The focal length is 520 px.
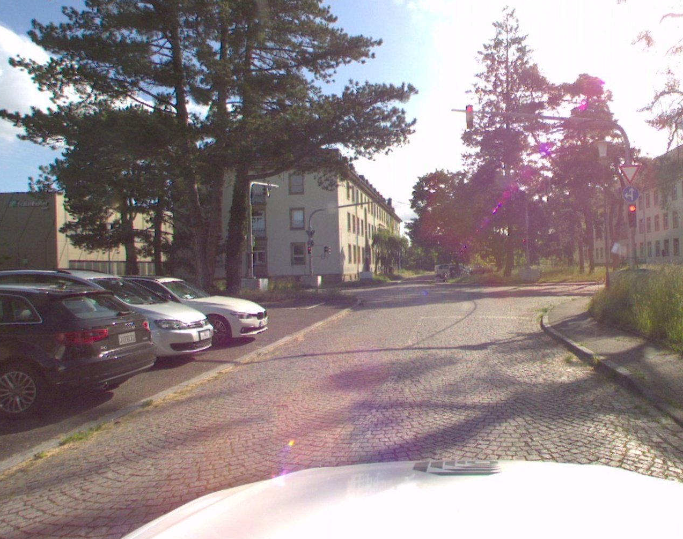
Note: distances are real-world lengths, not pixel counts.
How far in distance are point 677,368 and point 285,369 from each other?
18.9 ft

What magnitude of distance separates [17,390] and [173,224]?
5196cm

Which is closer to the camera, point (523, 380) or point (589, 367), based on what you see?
point (523, 380)

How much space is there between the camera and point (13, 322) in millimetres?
6654

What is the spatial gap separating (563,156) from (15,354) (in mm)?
38295

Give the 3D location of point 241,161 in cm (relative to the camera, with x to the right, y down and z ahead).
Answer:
(-375, -424, 2192)

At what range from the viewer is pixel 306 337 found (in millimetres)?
13108

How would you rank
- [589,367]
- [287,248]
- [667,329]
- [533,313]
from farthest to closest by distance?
[287,248] > [533,313] > [667,329] > [589,367]

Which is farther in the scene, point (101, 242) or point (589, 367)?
point (101, 242)

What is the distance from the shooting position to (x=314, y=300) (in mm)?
24485

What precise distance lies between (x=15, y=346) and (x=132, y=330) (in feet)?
3.87

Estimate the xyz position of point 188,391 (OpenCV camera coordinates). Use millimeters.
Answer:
(-2049, 1691, 7935)

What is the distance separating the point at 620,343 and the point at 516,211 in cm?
3608

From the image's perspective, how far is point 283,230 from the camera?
54361 millimetres

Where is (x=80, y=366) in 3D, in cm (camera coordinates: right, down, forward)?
(-278, 106, 652)

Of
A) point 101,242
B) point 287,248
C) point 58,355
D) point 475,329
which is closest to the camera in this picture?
point 58,355

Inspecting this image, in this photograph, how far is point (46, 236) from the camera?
195 ft

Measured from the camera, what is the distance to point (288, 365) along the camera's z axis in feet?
29.1

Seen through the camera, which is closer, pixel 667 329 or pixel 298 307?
pixel 667 329

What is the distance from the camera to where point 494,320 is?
14028mm

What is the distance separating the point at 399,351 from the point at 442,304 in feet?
36.5

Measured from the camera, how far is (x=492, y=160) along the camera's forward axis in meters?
44.9

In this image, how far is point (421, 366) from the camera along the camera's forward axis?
7.88 m
